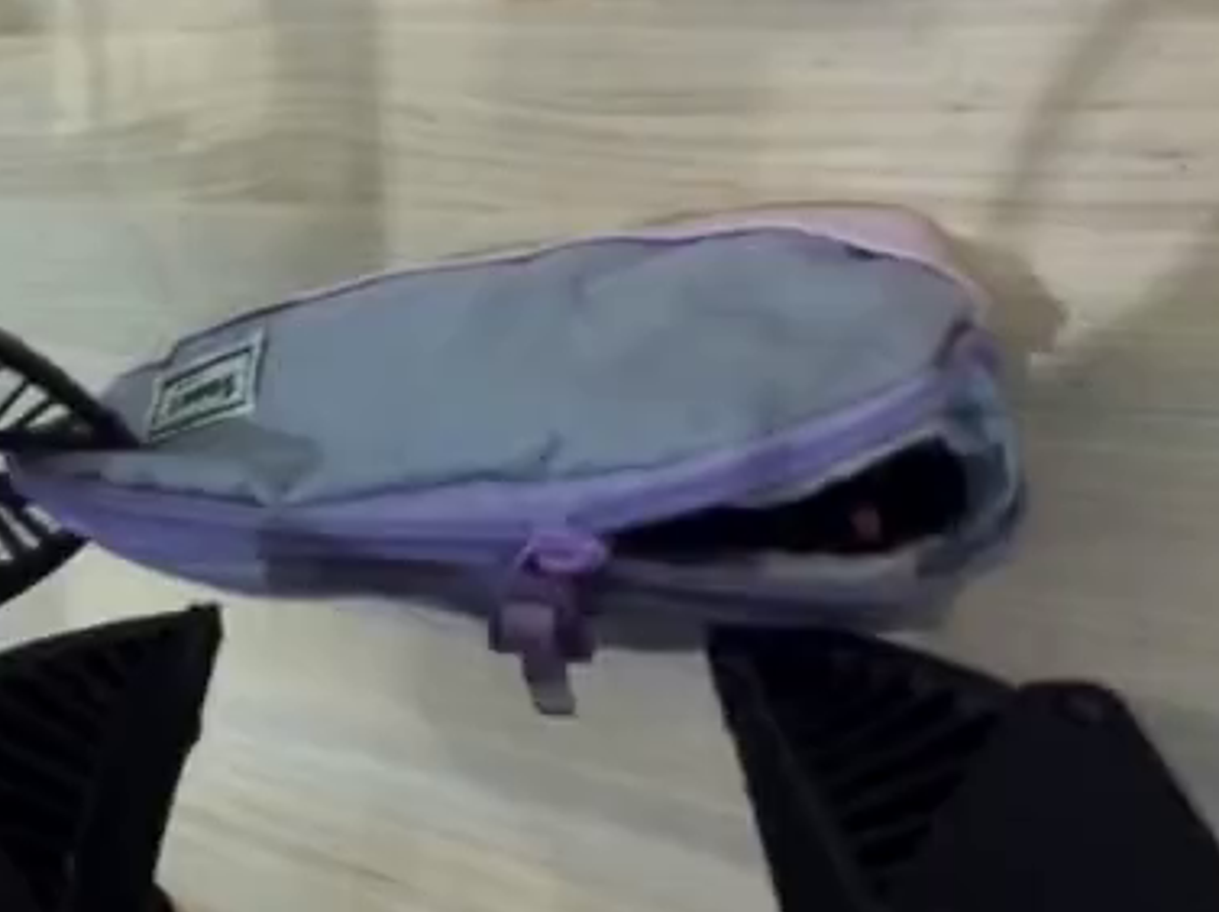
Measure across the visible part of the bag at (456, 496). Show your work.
Physical size ~ 16.8 cm
Edges: (128, 557), (999, 396)
Size in pixels = sqrt((999 - 128)**2 + (557 - 396)**2) = 886 px
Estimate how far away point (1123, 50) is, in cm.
21.1
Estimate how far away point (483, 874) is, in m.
0.348
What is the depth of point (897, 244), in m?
0.228
